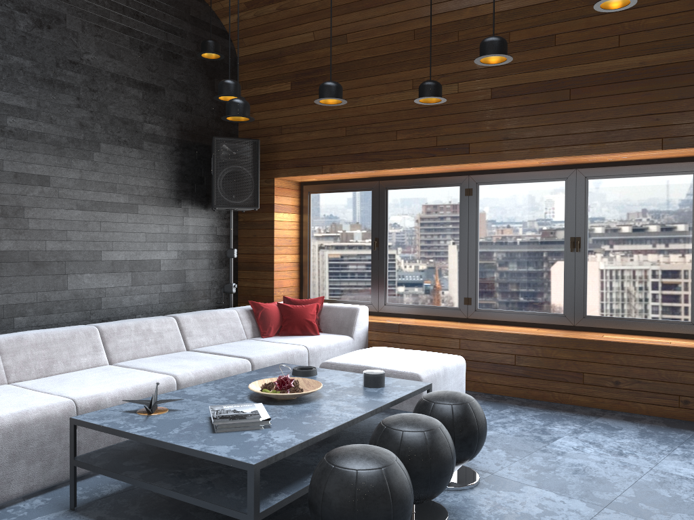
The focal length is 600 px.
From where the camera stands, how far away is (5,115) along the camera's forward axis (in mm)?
4420

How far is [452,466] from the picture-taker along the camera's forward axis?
264 centimetres

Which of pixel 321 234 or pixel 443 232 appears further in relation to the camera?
pixel 321 234

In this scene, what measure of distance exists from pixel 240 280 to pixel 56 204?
87.4 inches

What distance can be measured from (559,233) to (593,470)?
240 centimetres

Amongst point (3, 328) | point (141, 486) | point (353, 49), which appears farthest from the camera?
point (353, 49)

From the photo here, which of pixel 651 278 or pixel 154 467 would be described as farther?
pixel 651 278

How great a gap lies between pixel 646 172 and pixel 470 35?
6.06ft

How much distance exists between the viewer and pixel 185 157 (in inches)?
232

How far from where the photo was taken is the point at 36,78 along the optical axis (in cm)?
462

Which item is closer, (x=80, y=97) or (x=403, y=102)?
(x=80, y=97)

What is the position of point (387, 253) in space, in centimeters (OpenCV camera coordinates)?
(41, -5, 612)

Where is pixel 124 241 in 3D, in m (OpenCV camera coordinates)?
(-1.97, -0.15, 5.31)

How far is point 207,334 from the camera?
15.9 feet

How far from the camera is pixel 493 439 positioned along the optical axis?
3877mm

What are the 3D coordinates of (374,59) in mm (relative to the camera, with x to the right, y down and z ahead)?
(257, -1873, 5636)

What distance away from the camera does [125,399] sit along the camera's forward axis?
3353 mm

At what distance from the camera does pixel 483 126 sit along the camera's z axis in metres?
5.09

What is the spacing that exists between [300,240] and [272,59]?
1931 mm

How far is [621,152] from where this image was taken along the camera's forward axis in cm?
452

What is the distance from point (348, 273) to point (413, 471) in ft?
12.8

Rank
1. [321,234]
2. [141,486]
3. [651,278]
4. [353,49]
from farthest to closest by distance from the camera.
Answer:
[321,234] > [353,49] > [651,278] > [141,486]

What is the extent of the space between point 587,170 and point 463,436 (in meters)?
3.01
